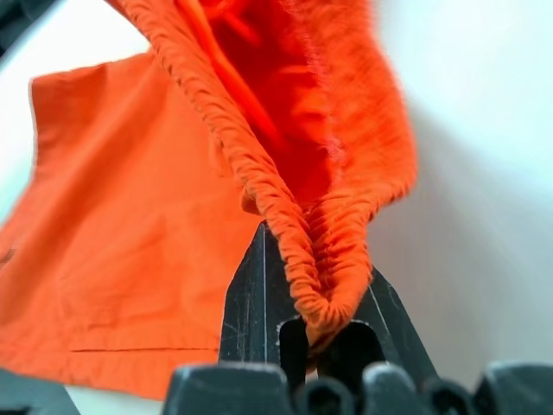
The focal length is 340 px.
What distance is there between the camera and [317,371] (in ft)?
0.22

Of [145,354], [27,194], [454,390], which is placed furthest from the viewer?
[27,194]

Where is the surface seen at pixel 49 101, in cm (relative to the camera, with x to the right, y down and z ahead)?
(-16.7, -7.9, 25.2)

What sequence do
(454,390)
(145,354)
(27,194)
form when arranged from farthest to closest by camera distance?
(27,194), (145,354), (454,390)

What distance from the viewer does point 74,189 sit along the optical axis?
8.81 inches

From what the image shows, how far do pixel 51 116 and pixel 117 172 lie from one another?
0.08 meters

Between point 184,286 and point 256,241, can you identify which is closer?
point 256,241

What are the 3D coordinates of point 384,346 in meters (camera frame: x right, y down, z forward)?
(0.019, 0.023, 0.056)

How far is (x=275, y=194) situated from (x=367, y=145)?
35mm

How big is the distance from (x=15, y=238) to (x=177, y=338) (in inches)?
6.02

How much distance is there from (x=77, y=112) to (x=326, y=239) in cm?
25.4

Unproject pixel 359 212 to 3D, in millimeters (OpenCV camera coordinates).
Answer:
(17, 1, 67)

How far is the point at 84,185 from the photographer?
22.5cm

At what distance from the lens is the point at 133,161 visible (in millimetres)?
225

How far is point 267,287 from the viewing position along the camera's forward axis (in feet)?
0.20

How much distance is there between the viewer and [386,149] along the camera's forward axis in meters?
0.09

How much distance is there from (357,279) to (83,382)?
171mm

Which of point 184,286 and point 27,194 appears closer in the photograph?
point 184,286

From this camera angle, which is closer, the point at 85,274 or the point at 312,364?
the point at 312,364

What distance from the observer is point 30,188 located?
24.8 cm

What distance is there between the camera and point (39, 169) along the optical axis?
0.822 feet

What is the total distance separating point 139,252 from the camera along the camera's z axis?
0.615 ft
